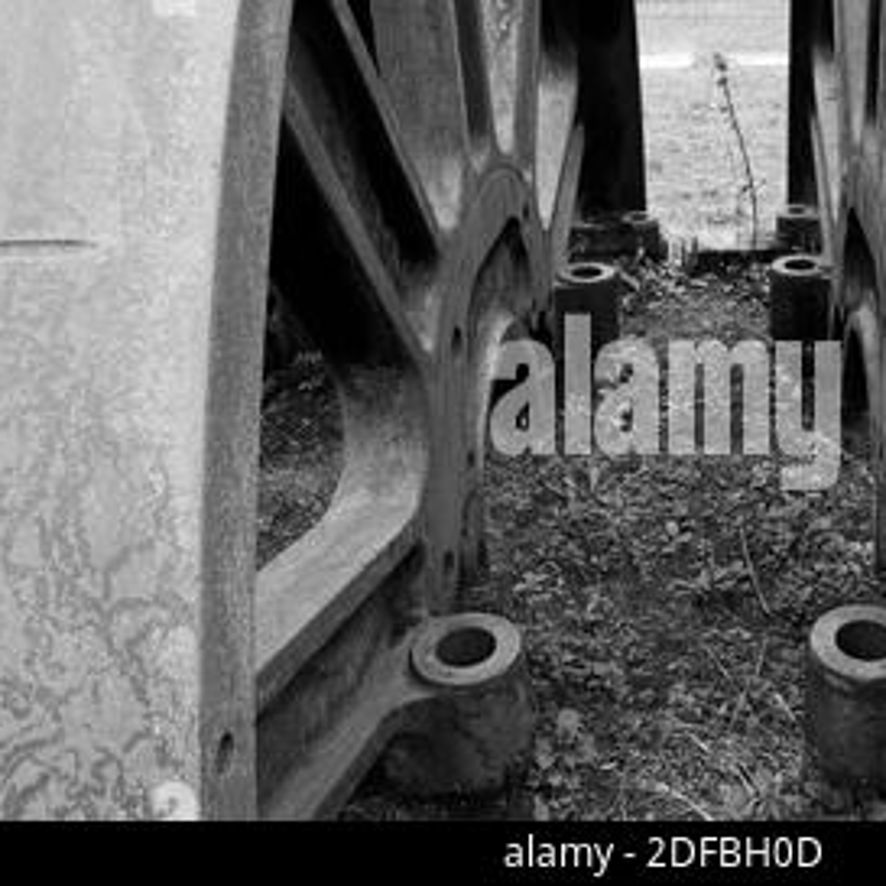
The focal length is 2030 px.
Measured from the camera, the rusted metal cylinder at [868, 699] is 2.17 metres away.
